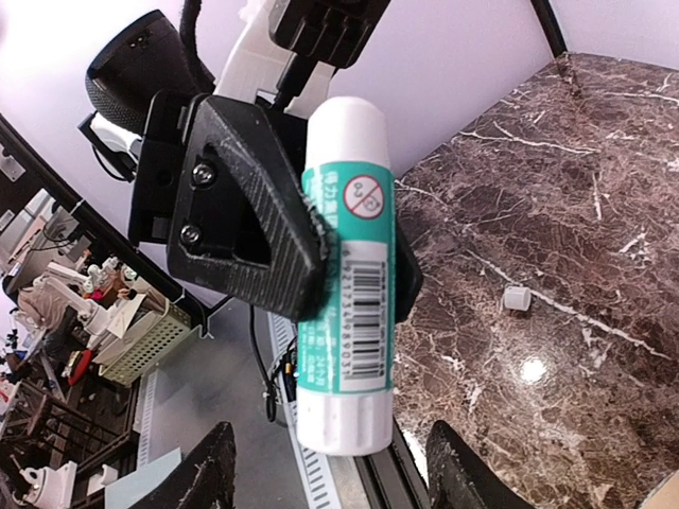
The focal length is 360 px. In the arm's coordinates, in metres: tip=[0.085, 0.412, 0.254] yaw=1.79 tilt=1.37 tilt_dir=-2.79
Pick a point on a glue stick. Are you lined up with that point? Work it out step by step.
Glue stick: at (345, 381)
Spot straight below the gripper: (331, 439)
Offset right in the picture ≈ 0.020 m
Offset up in the picture ≈ 0.000 m
Picture right, in the arm's axes = (cos(yaw), sin(yaw)) = (cos(1.79), sin(1.79)) = (-0.217, 0.976)
Picture up, in the arm's axes = (-sin(yaw), cos(yaw)) = (-0.976, -0.217)
Move = offset right * picture right + offset up * picture up = 0.020 * (-0.217, 0.976) + 0.000 * (-0.976, -0.217) = (-0.004, 0.020) m
New position = tip + move = (0.085, 0.412) + (-0.004, 0.020) = (0.081, 0.432) m
Length of the move = sqrt((-0.004)^2 + 0.020^2) = 0.02040 m
Lined up (within 0.02 m)? 0.02040 >= 0.02, so no
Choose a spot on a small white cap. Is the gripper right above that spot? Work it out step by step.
Small white cap: at (517, 296)
Spot straight below the gripper: (331, 439)
Offset right in the picture ≈ 0.077 m
Offset up in the picture ≈ 0.193 m
Picture right, in the arm's axes = (cos(yaw), sin(yaw)) = (cos(1.79), sin(1.79)) = (-0.217, 0.976)
Picture up, in the arm's axes = (-sin(yaw), cos(yaw)) = (-0.976, -0.217)
Move = offset right * picture right + offset up * picture up = 0.077 * (-0.217, 0.976) + 0.193 * (-0.976, -0.217) = (-0.205, 0.033) m
New position = tip + move = (0.085, 0.412) + (-0.205, 0.033) = (-0.120, 0.445) m
Length of the move = sqrt((-0.205)^2 + 0.033^2) = 0.208 m
Lined up (within 0.02 m)? 0.208 >= 0.02, so no
